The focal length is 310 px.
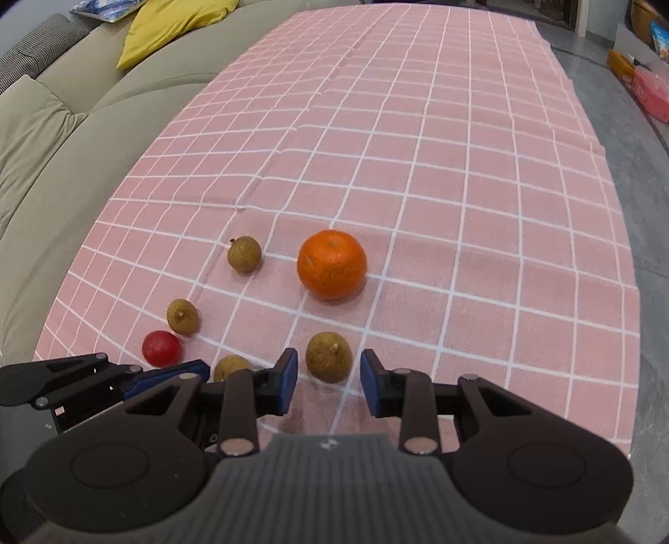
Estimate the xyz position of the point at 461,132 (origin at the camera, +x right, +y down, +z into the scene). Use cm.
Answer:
(12.8, -14.6, 26.1)

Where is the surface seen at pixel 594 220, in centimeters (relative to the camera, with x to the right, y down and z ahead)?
(22.2, -5.1, 18.9)

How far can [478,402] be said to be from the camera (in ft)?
0.24

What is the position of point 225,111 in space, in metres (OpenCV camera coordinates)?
(-0.143, -0.234, 0.369)

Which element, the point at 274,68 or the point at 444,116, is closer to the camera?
the point at 444,116

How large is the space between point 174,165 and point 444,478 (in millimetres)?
400

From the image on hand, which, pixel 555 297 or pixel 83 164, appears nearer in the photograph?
pixel 555 297

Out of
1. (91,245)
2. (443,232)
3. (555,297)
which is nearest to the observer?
(555,297)

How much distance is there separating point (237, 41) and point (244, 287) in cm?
70.4

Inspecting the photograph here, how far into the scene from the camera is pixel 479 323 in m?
0.18

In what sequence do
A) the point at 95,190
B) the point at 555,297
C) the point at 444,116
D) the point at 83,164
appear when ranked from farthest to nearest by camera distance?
the point at 83,164 → the point at 95,190 → the point at 444,116 → the point at 555,297

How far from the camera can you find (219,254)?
0.25 metres

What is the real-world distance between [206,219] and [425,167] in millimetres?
201

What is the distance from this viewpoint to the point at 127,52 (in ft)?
2.36

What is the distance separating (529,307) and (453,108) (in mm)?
229

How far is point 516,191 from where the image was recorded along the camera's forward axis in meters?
0.22

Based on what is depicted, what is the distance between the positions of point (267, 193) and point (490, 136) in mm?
221

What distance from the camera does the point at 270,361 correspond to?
0.20 m

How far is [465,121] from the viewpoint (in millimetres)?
267

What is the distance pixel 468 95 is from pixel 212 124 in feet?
1.07

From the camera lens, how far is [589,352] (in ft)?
0.49

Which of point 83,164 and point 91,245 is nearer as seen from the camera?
point 91,245

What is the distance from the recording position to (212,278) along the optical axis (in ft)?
0.78
